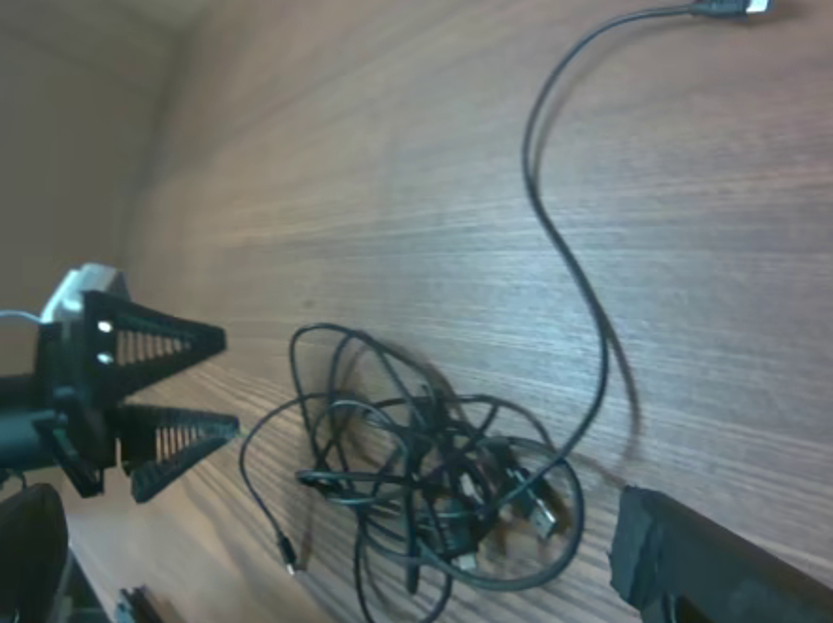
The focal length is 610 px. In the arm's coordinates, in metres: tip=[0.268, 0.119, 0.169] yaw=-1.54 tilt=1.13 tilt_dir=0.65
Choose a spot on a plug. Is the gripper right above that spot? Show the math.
Plug: pixel (743, 2)
Going straight down, the gripper lands at: (776, 535)
Offset right in the picture ≈ 0.038 m (measured parallel to the ground, though from here the point appears left of the landing spot)
Offset up in the picture ≈ 0.200 m
Picture right, in the arm's axes = (cos(yaw), sin(yaw)) = (cos(-1.54), sin(-1.54)) = (0.031, -1.000)
Picture up, in the arm's axes = (-sin(yaw), cos(yaw)) = (1.000, 0.031)
Move = offset right * picture right + offset up * picture up = 0.038 * (0.031, -1.000) + 0.200 * (1.000, 0.031) = (0.201, -0.032) m
New position = tip + move = (0.268, 0.119) + (0.201, -0.032) = (0.469, 0.087) m
Distance to move = sqrt(0.201^2 + (-0.032)^2) = 0.204 m
Lined up (within 0.02 m)? 0.204 >= 0.02, so no
